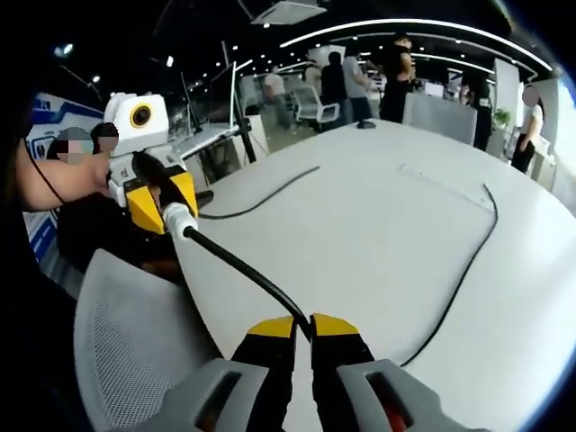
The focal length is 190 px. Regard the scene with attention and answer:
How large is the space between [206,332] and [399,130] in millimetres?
1061

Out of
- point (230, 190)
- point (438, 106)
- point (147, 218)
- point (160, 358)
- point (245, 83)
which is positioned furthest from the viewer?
point (245, 83)

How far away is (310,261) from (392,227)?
0.16 metres

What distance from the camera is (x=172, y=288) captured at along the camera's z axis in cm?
31.3

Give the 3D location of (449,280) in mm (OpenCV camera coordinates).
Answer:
(231, 86, 209)

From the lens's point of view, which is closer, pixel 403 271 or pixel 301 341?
pixel 301 341

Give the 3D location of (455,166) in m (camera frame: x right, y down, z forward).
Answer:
(0.539, -0.195, 0.454)

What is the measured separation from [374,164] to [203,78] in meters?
4.82

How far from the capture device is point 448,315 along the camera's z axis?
0.17 m

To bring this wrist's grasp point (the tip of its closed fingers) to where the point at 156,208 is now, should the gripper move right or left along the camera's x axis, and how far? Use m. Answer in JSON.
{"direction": "left", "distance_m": 0.113}

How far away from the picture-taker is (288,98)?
11.702ft

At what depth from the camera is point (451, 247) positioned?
24.9cm

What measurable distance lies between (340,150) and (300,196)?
1.000ft

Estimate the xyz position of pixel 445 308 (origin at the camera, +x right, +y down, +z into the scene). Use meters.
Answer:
(0.205, 0.116, 0.181)

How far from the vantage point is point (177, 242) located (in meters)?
0.39

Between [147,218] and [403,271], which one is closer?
[147,218]

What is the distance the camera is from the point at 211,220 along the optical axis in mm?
431

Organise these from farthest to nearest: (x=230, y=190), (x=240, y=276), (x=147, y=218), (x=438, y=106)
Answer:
(x=438, y=106) > (x=230, y=190) > (x=240, y=276) > (x=147, y=218)

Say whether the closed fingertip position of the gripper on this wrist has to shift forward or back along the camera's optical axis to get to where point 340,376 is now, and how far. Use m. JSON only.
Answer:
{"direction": "back", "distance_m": 0.079}

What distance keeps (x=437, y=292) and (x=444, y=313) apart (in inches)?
1.35

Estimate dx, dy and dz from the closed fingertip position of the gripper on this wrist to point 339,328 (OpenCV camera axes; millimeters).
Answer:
(18, -8, -41)

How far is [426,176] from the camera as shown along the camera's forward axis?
42.5cm

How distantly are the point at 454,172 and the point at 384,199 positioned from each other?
1.069 feet

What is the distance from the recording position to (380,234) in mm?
310

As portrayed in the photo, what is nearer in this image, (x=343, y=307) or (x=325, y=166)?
(x=343, y=307)

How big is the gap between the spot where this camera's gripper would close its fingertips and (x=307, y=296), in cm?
13.1

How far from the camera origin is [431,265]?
0.781 feet
